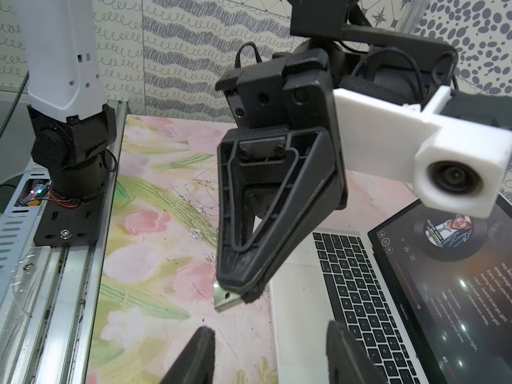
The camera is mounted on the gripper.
Input: is the laptop on the gripper's right side
A) Yes
B) No
Output: A)
Input: How far must the end effector move forward until its tips are level with the laptop?
A) 48 mm
B) 84 mm
C) 147 mm
D) 256 mm
Output: C)
